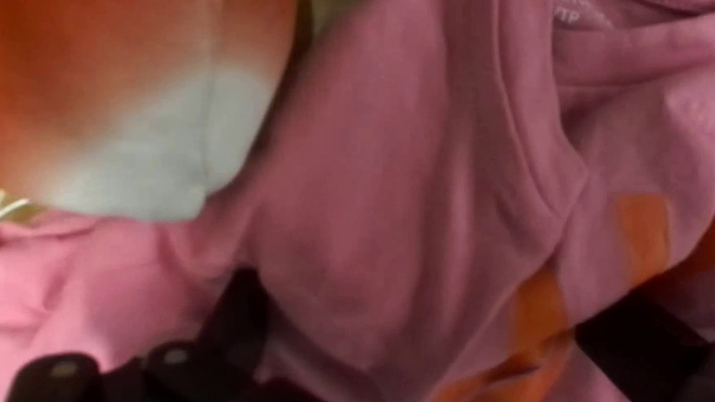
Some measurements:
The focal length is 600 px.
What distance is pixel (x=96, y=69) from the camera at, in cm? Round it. 8 cm
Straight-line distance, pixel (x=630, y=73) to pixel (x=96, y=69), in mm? 115 mm
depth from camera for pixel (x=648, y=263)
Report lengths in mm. 129 mm
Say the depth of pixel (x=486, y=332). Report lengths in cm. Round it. 13 cm
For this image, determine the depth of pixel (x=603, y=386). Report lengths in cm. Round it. 15 cm
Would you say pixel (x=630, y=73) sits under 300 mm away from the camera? Yes
